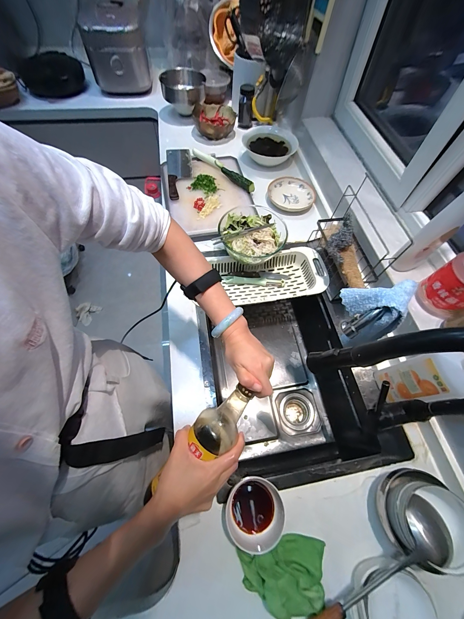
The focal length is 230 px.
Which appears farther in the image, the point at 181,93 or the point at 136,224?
the point at 181,93

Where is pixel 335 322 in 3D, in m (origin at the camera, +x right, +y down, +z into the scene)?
(0.307, 0.038, 0.693)

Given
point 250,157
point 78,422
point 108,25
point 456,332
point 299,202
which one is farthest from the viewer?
point 108,25

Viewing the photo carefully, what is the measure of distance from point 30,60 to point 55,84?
0.194 meters

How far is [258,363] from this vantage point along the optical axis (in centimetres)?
35.4

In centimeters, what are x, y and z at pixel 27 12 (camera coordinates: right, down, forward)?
(-109.2, -158.0, 124.4)

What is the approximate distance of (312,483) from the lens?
51.1 centimetres

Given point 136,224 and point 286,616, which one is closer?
point 136,224

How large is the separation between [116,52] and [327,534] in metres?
1.901

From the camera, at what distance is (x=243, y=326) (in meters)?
0.406

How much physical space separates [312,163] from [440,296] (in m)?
0.723

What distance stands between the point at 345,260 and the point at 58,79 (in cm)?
171.1

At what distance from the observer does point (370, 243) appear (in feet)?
2.315

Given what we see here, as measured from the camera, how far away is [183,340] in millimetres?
635

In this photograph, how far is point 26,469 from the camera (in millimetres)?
241

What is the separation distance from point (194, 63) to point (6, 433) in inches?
67.17

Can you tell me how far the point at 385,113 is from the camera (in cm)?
116.5

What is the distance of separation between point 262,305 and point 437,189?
2.021 feet

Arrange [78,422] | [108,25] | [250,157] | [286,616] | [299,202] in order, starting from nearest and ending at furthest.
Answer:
1. [78,422]
2. [286,616]
3. [299,202]
4. [250,157]
5. [108,25]

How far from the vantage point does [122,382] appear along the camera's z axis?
0.418 metres

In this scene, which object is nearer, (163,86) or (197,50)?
(163,86)

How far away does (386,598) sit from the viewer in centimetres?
41.1

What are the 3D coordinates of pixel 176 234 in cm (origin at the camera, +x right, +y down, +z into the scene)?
(-8.8, -11.9, 37.0)
